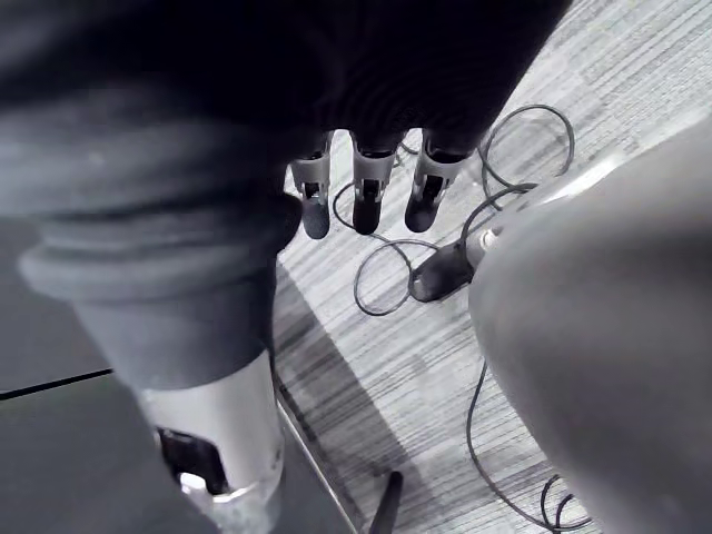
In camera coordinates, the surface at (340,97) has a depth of 6.9 centimetres.
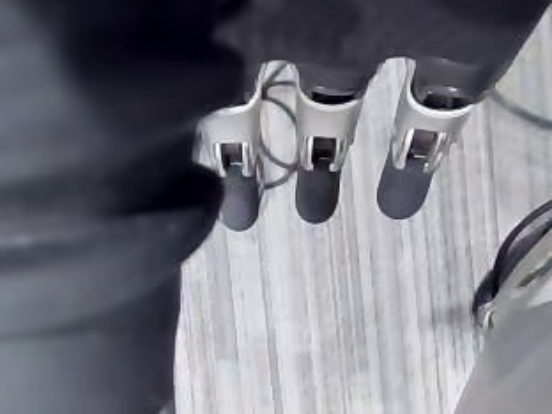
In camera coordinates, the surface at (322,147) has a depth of 18.5 centimetres.
